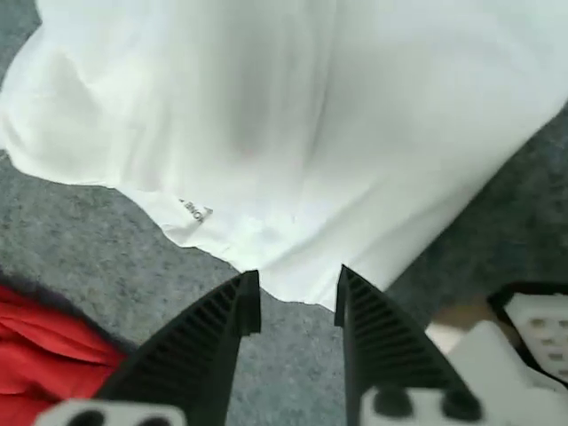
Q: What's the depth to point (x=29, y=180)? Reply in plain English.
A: From the lens, point (x=29, y=180) is about 21.7 centimeters away.
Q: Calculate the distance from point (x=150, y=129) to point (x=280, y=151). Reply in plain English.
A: As the crow flies, point (x=150, y=129) to point (x=280, y=151) is 6.5 centimeters.
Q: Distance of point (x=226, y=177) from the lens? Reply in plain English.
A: From where the picture was taken, point (x=226, y=177) is about 19.3 centimeters away.
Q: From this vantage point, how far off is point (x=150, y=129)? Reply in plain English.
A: Along the camera's viewing axis, point (x=150, y=129) is 19.5 centimeters out.
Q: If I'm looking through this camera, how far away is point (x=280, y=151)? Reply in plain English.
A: Relative to the camera, point (x=280, y=151) sits at a depth of 18.4 centimeters.
